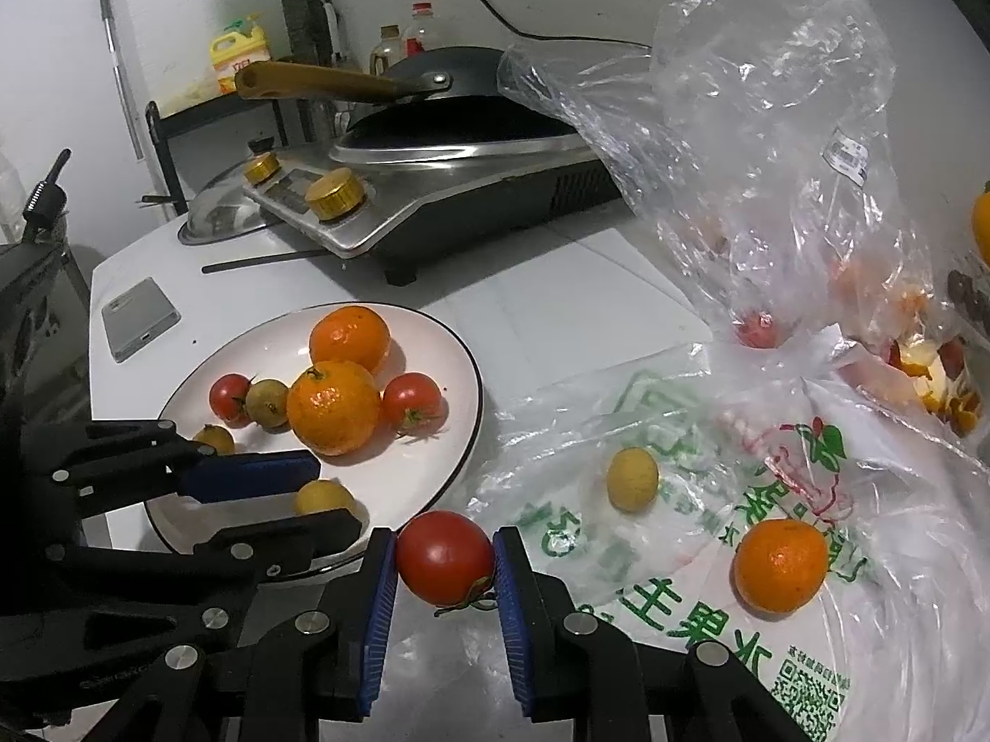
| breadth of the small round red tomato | 0.028 meters |
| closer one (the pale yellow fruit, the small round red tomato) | The small round red tomato |
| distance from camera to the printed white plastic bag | 0.129 meters |
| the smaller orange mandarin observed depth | 0.121 meters |
